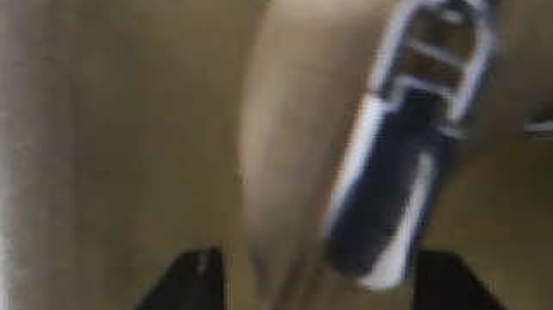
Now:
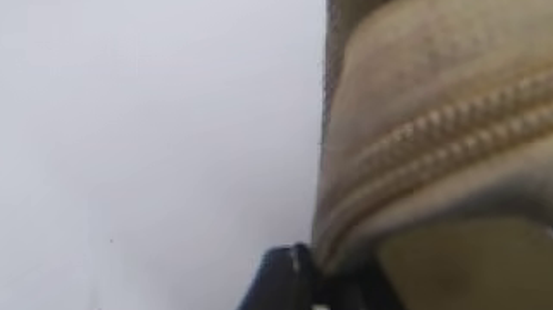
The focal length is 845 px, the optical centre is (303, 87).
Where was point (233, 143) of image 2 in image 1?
out of view
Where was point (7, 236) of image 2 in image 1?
out of view
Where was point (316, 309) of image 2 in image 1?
on the gripper
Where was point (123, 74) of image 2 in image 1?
out of view
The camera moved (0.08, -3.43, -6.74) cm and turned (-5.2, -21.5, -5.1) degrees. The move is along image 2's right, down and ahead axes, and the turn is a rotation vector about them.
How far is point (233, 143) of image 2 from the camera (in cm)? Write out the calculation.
Same point in image 1: out of view, so can't triangulate
Estimated depth ≈ 31.9 cm
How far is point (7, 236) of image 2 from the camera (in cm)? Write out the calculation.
Same point in image 1: out of view, so can't triangulate
Estimated depth ≈ 28.3 cm
